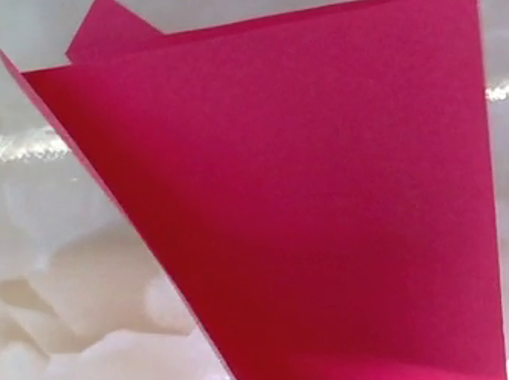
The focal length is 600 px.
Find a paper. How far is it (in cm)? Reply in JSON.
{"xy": [294, 157], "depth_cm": 11.9}
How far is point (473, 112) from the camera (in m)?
0.116
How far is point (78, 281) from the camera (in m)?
0.136
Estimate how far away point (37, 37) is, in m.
0.121
